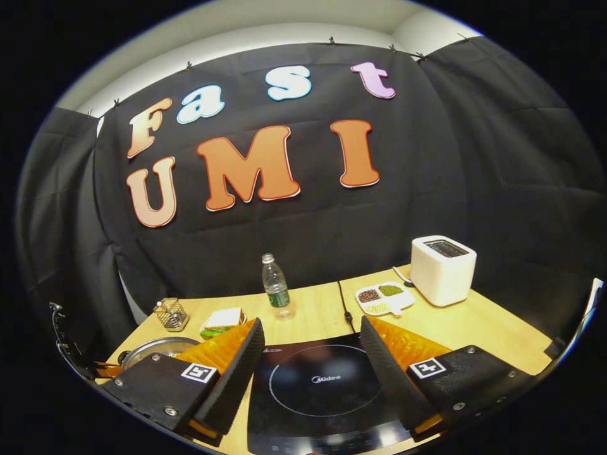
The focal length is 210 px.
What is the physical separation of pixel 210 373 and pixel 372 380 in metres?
0.311

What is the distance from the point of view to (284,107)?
64.9cm

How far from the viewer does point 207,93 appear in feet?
2.031

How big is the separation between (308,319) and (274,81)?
3.298ft

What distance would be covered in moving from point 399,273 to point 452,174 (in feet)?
1.949

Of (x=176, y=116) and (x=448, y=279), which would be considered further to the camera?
(x=176, y=116)

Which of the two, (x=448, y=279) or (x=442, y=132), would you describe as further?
(x=442, y=132)

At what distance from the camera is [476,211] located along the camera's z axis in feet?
2.204

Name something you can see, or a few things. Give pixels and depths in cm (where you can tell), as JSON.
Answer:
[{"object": "cable", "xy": [344, 303]}, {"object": "pot", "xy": [158, 347], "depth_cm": 34.2}, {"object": "divided snack tray", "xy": [384, 298], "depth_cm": 52.8}, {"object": "cooktop", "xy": [322, 385]}, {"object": "water bottle", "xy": [276, 294]}, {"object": "white toaster", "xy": [442, 268], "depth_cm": 38.7}]

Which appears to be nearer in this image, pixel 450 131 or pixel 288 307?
pixel 288 307

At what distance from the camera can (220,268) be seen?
2.547ft

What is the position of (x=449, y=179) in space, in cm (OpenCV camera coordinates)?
(67.4, -25.7, 73.3)

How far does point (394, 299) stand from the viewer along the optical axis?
0.506 m

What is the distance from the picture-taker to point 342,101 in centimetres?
65.0

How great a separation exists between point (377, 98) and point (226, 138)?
64.6 centimetres

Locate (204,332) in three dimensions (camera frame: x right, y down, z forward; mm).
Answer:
(-291, 343, 465)

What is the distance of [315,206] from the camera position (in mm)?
736

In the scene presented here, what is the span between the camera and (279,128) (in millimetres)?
661
